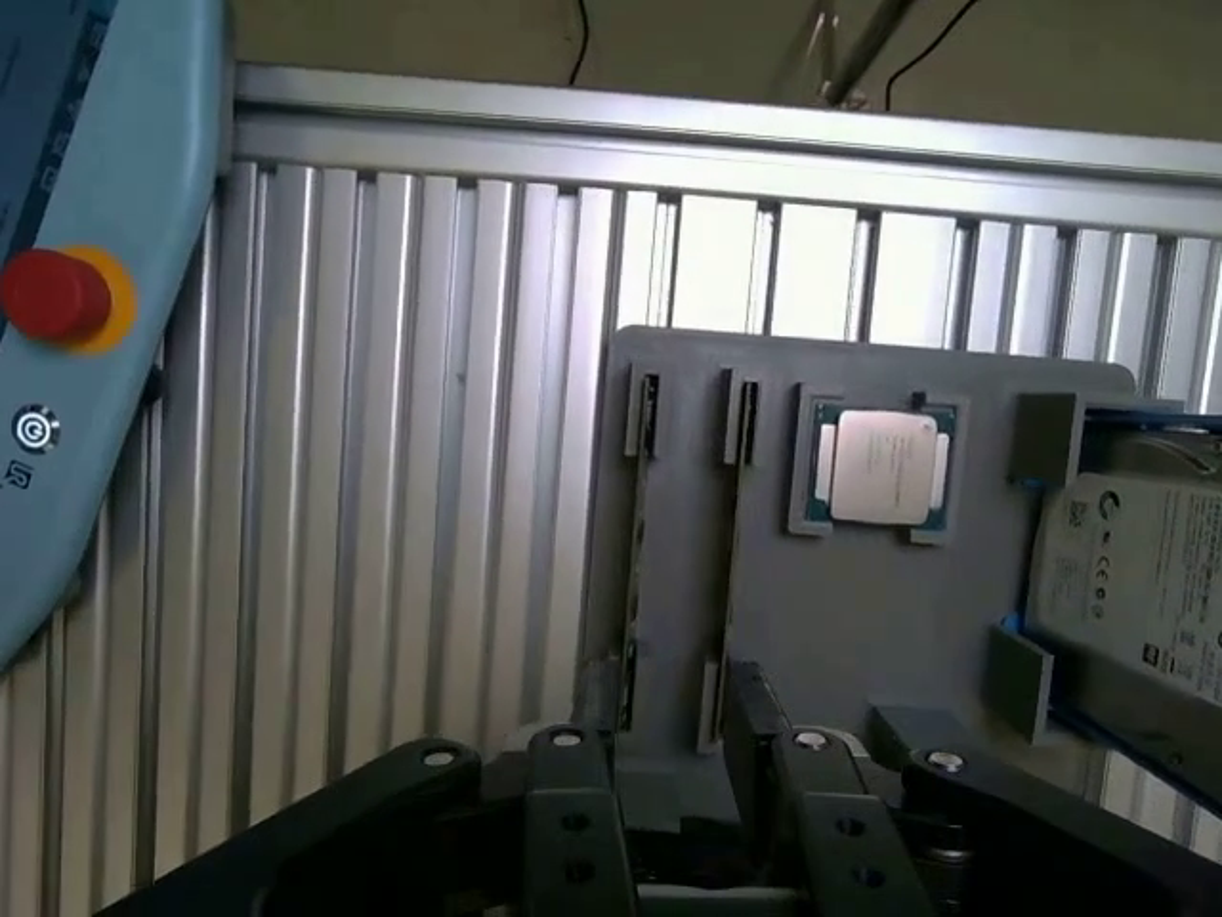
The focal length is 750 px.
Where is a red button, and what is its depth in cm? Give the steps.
Location: (52, 295)
Opposite edges: (55, 251), (55, 341)
Apparent size = 341 - 251 = 90 px
Physical size: about 2.9 cm
Depth = focal length * physical size / apparent size = 750 * 2.9 / 90 = 24.2 cm
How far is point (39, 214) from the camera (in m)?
0.256
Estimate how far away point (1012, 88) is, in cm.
108.0
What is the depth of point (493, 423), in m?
0.303
